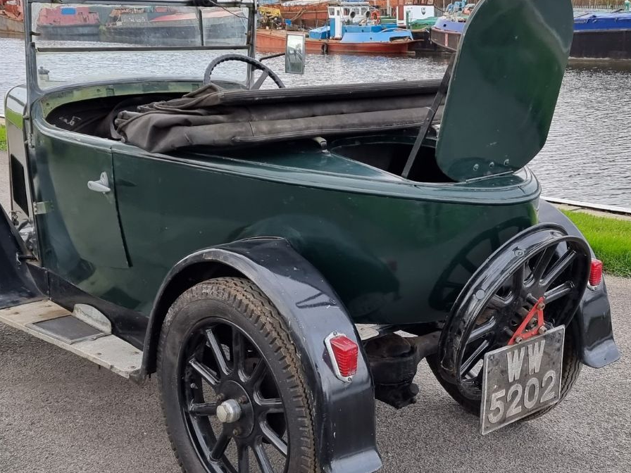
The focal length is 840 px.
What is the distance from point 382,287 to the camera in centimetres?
271

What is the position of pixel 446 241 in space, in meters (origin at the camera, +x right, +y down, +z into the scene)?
(0.41, 0.01, 2.62)

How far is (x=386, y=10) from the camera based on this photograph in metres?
50.4

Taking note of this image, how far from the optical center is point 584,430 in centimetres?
344

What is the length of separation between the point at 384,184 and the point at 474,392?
111 cm

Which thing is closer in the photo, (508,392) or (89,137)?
(508,392)

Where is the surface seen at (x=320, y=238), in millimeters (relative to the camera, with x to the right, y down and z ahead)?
(17, 6, 2714)

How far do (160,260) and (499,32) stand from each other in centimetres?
151

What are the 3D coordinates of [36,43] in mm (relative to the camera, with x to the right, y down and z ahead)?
(-1268, -879, 3971)

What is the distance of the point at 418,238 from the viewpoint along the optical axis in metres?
2.59

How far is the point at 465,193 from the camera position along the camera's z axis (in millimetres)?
2603

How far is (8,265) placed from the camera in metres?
4.10

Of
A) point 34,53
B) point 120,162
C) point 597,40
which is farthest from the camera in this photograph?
point 597,40

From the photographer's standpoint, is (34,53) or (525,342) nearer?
(525,342)

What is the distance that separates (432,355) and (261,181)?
3.08 feet

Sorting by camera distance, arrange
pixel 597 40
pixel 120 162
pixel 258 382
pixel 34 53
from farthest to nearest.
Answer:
pixel 597 40 > pixel 34 53 > pixel 120 162 > pixel 258 382

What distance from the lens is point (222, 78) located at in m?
4.41

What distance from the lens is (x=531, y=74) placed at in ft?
8.68

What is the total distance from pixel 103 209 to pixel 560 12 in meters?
1.87

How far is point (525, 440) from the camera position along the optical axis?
3.38 metres

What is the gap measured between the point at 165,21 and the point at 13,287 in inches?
58.9

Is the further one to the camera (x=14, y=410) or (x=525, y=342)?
(x=14, y=410)

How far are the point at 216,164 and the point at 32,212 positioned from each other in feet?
5.00
